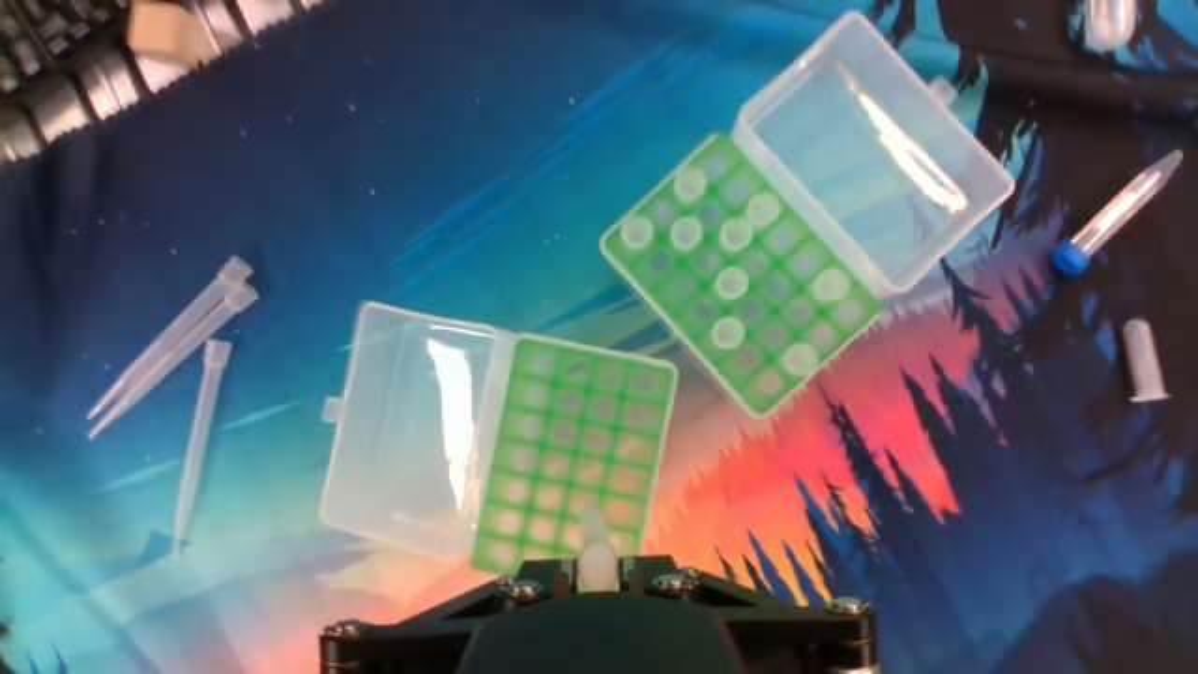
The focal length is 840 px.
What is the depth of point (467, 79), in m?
0.57
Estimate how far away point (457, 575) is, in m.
0.57
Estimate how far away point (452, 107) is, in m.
0.57
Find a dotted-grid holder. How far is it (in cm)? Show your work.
Location: (714, 246)
Edges: (658, 188), (820, 364)
Size in pixels = sqrt((820 - 658)^2 + (364 - 188)^2) = 239 px
Physical size ≈ 12.1 cm
Distance from the camera = focal length * physical size / size in pixels = 840 * 12.1 / 239 = 42.5 cm
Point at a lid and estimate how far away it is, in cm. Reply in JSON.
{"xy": [875, 161], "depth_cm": 55.8}
